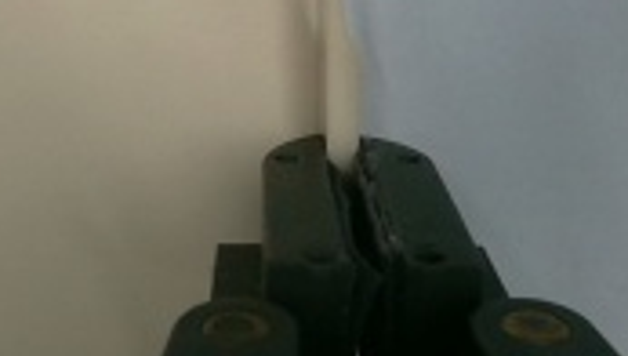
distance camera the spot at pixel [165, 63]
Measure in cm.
Its depth is about 9 cm.
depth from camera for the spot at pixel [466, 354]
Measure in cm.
I'd say 7 cm.
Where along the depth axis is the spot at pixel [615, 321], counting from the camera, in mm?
Roughly 125 mm from the viewpoint.
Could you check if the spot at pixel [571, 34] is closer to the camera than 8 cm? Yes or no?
No.
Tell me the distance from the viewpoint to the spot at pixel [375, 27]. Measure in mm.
Around 102 mm.
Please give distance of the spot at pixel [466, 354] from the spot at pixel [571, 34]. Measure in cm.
They're about 6 cm apart.
